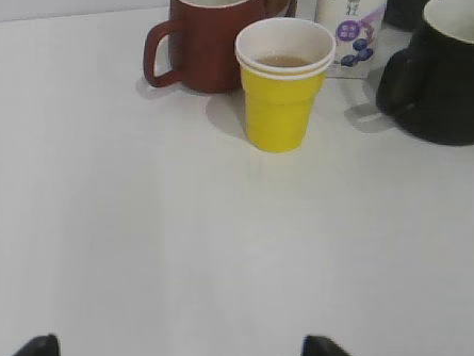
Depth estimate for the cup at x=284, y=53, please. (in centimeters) It's roughly 40.3 centimeters from the lens.
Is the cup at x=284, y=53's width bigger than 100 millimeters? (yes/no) no
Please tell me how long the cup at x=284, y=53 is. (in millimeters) It comes to about 99 millimeters.
